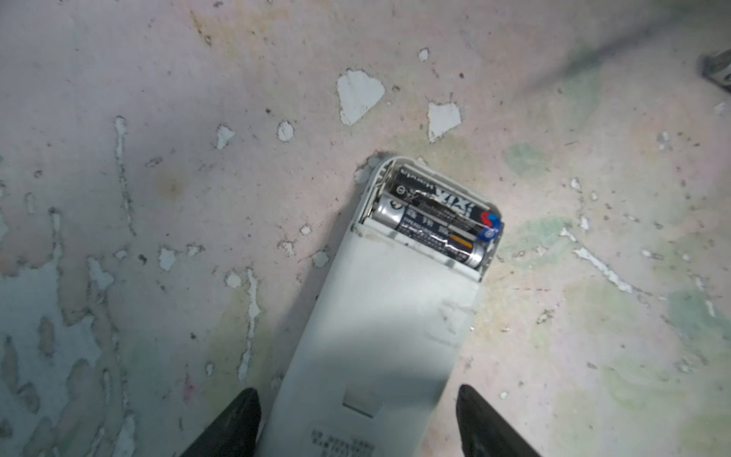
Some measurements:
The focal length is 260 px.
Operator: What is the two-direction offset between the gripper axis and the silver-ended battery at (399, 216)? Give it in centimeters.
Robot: Right by 1.7 cm and up by 5.6 cm
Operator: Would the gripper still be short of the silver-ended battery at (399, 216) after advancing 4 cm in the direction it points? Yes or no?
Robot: No
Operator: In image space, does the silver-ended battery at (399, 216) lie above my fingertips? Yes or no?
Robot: Yes
